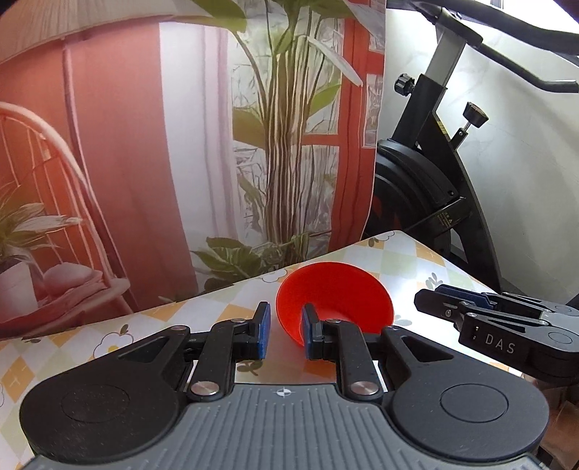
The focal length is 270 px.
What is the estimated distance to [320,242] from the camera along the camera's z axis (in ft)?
1.850

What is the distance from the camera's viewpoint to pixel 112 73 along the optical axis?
0.676ft

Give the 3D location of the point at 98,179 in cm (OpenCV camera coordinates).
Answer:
(-23.1, -8.1, 27.3)

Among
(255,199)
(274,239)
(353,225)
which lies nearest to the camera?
(255,199)

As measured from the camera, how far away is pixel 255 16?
0.256 metres

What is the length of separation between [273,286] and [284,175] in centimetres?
19.4

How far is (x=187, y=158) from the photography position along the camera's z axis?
334mm

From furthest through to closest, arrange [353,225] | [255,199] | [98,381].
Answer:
1. [353,225]
2. [255,199]
3. [98,381]

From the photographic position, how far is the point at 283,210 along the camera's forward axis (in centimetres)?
48.4

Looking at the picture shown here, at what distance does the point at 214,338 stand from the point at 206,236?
356mm

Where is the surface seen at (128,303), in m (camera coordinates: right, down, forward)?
(-0.263, 0.100, 0.398)

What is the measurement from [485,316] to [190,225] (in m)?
0.386

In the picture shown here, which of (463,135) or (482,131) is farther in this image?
(482,131)

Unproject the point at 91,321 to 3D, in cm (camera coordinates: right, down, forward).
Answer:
(-32.5, 13.0, 36.0)

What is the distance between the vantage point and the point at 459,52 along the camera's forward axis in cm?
35.3

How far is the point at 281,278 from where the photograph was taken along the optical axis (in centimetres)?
35.7

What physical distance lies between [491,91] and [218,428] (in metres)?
0.902

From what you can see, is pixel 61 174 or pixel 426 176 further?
pixel 426 176

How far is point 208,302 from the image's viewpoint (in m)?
0.323

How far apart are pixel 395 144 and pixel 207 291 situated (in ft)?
1.726

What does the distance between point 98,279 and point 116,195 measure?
0.147 metres

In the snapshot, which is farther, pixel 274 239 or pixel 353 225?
pixel 353 225

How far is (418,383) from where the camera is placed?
0.188 ft
